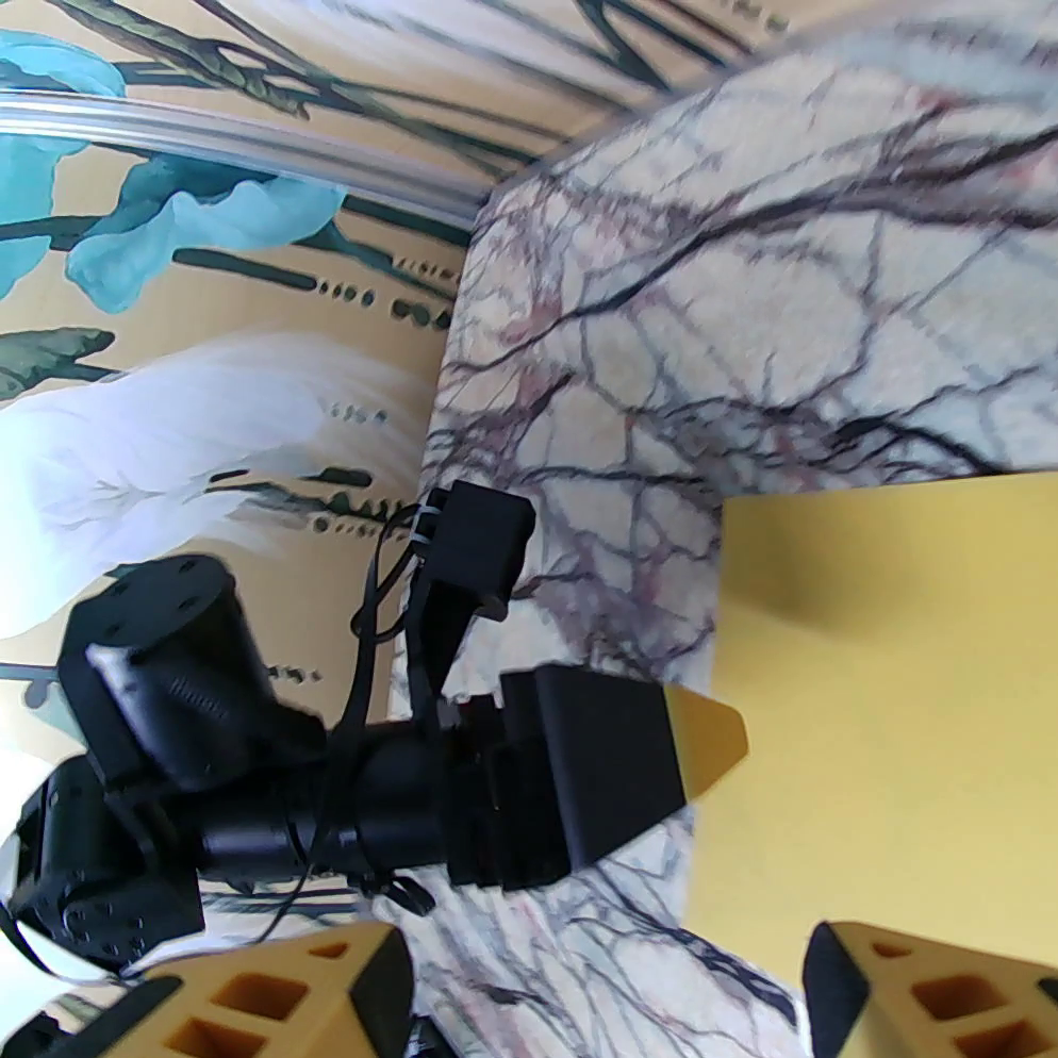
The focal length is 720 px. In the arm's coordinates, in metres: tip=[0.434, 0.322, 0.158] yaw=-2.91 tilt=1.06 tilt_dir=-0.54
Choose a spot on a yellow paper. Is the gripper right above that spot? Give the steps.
Yellow paper: at (948, 667)
Spot straight below the gripper: (1027, 766)
Gap right in the image ≈ -0.029 m
Gap up in the image ≈ 0.033 m
Image right, in the arm's axes = (cos(yaw), sin(yaw)) = (cos(-2.91), sin(-2.91)) = (-0.973, -0.230)
Image up, in the arm's axes = (-sin(yaw), cos(yaw)) = (0.230, -0.973)
Move = gap right * image right + gap up * image up = -0.029 * (-0.973, -0.230) + 0.033 * (0.230, -0.973) = (0.036, -0.025) m
Goal = tip + move = (0.434, 0.322) + (0.036, -0.025) = (0.470, 0.297) m
Distance to move = sqrt(0.036^2 + (-0.025)^2) = 0.044 m
Lined up (within 0.02 m)? 0.044 >= 0.02, so no
